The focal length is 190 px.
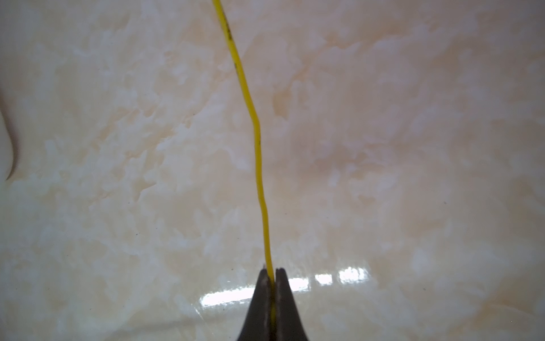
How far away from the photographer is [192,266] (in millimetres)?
170

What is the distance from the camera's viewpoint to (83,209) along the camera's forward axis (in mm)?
182

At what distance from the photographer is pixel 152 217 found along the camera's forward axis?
0.562 feet

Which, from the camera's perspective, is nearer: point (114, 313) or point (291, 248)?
point (291, 248)

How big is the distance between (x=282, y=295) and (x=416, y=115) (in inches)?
5.45

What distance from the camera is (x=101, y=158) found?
0.17m

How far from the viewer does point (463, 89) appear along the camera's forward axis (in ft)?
0.41

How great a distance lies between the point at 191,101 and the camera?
6.11 inches

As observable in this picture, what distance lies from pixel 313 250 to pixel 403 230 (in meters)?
0.07

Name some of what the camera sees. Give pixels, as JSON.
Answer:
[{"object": "yellow wire", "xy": [259, 153]}]

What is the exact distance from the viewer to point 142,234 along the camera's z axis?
175 millimetres

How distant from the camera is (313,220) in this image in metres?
0.15

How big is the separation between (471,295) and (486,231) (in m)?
0.05

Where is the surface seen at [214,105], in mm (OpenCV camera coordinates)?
(-45, -49, 153)

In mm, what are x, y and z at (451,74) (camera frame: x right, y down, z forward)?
(119, -60, 126)

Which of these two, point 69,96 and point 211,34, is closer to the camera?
point 211,34

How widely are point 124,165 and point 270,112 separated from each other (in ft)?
0.46

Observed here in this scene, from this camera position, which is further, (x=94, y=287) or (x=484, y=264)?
(x=94, y=287)
